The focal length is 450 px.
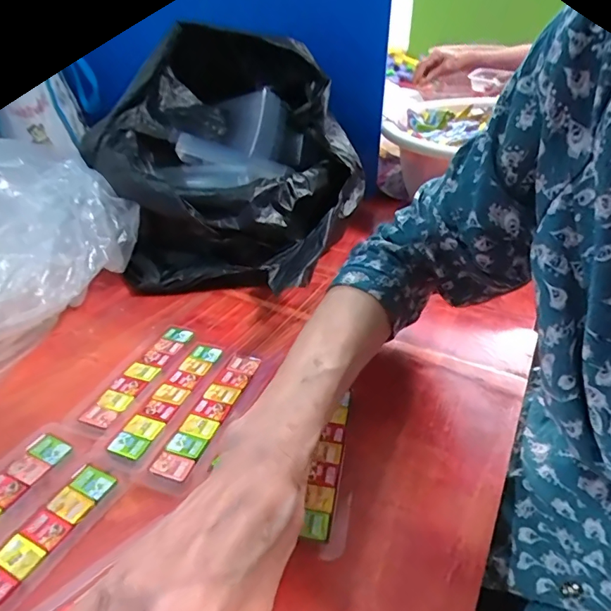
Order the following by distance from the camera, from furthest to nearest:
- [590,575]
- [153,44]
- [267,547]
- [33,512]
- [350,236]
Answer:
[350,236] > [153,44] > [33,512] > [590,575] > [267,547]

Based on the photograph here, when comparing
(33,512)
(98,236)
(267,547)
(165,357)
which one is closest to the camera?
(267,547)

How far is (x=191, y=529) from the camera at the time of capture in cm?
19.1

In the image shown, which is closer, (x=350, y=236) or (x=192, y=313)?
(x=192, y=313)

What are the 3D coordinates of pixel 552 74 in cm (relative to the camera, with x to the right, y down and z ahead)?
(12.3, -11.5, 22.3)

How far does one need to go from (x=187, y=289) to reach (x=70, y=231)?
122mm

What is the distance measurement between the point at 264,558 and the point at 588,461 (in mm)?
184

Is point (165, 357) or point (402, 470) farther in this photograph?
point (165, 357)

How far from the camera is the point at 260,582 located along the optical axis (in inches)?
7.38

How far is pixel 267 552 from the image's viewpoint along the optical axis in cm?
19.2

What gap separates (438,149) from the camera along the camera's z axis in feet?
1.847

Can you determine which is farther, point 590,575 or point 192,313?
point 192,313

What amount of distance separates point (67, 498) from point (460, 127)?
574 millimetres

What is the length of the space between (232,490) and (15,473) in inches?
7.05

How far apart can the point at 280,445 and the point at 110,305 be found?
1.059 ft

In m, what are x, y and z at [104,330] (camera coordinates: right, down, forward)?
(-0.194, 0.024, 0.433)

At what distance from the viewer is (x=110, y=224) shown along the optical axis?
45.4cm

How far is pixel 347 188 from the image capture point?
491 millimetres

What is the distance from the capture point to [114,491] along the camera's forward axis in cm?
28.0

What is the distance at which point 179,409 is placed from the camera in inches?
13.14

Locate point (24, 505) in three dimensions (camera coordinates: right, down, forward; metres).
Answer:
(-0.173, 0.122, 0.275)

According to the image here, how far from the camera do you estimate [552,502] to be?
0.279m
